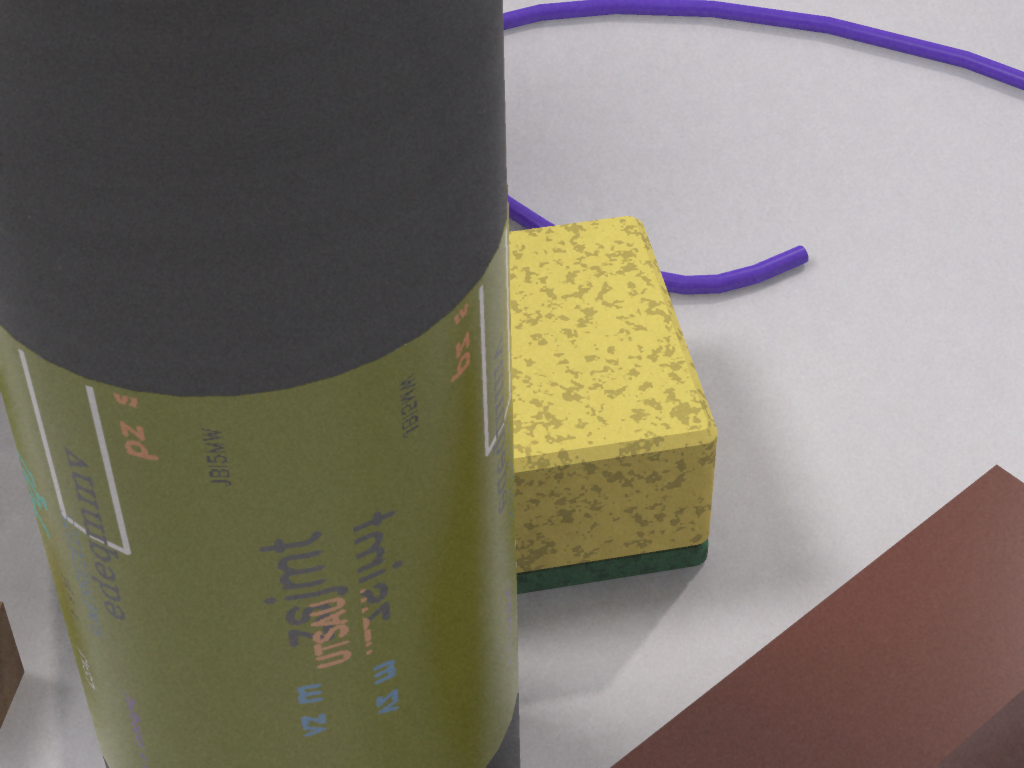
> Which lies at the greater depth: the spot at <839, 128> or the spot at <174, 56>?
The spot at <839, 128>.
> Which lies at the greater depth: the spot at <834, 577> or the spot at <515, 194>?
The spot at <515, 194>.
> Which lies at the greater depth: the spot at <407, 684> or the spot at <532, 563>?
The spot at <532, 563>.
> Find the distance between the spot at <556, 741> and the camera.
40.0 centimetres.
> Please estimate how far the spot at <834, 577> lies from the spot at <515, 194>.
14.3 centimetres.
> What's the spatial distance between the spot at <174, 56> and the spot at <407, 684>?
12.1 centimetres.
